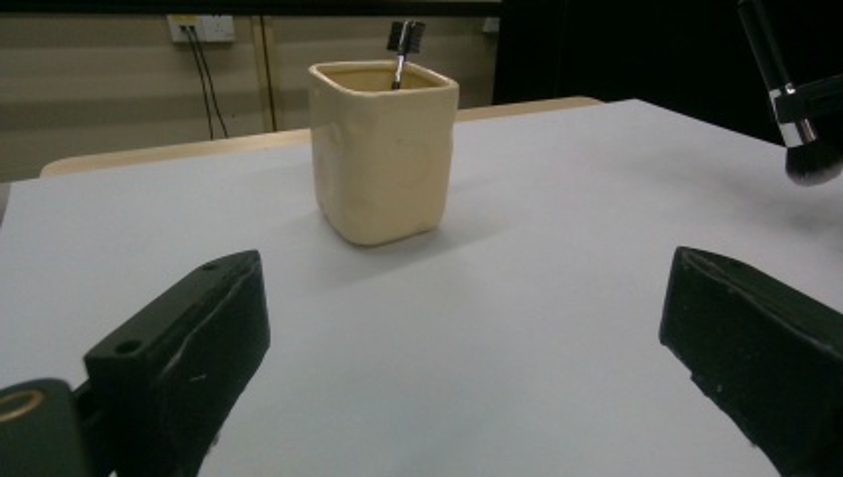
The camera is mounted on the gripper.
1. Quick check: the cup wider than 4.7 centimeters? Return a boolean.
true
2. longest dimension the cup
Tell me briefly.
13.5 centimeters end to end.
3. How much is the distance from the cup @ (382,128) to the makeup brush @ (404,34)? Tell me briefly.
They're about 10.5 centimeters apart.
